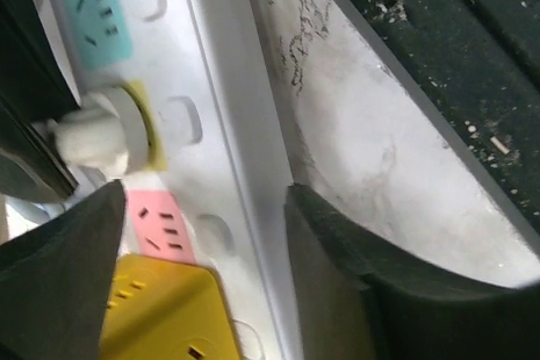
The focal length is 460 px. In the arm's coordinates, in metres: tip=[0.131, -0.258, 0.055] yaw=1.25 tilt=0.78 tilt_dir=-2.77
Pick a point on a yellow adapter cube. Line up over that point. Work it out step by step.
Yellow adapter cube: at (168, 347)
Where the gripper would land: (219, 189)
Error right in the image ~ 0.001 m
Error up in the image ~ -0.043 m
Image right, in the arm's axes = (cos(yaw), sin(yaw)) = (cos(1.25), sin(1.25)) = (0.315, 0.949)
Image up, in the arm's axes = (-sin(yaw), cos(yaw)) = (-0.949, 0.315)
Move = error right * image right + error up * image up = 0.001 * (0.315, 0.949) + (-0.043) * (-0.949, 0.315) = (0.041, -0.013) m
Goal = tip + move = (0.131, -0.258) + (0.041, -0.013) = (0.172, -0.271) m
Length of the move = sqrt(0.041**2 + (-0.013)**2) = 0.043 m
Lined up to begin with (within 0.02 m)? 0.043 >= 0.02, so no
